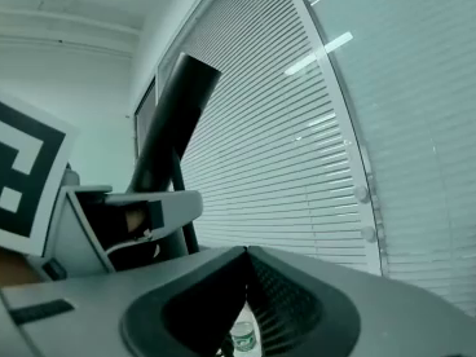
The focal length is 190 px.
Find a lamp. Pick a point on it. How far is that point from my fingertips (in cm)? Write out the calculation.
Where the fingertips would meet: pixel (240, 246), depth ≈ 10.7 cm
Lamp: pixel (172, 126), depth ≈ 17.9 cm
Forward = object depth − fingertip depth = 17.9 − 10.7 = 7.2 cm
Right of the fingertips ≈ -7.0 cm
Down from the fingertips ≈ -8.0 cm
Total distance = √(forward² + right² + down²) = √(7.2² + (-7.0)² + (-8.0)²) = 12.8 cm
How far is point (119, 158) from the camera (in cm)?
195.7
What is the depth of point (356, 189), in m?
0.411
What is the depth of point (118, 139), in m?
1.997
